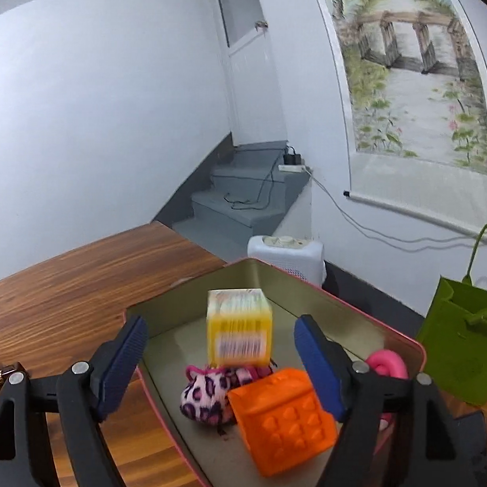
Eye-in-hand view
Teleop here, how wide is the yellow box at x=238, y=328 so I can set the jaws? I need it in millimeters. 45 millimeters
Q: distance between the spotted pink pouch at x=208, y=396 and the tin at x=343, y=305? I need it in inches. 5.7 inches
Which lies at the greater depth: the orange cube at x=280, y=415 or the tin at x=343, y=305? the tin
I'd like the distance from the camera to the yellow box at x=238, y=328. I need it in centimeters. 15.9 centimeters
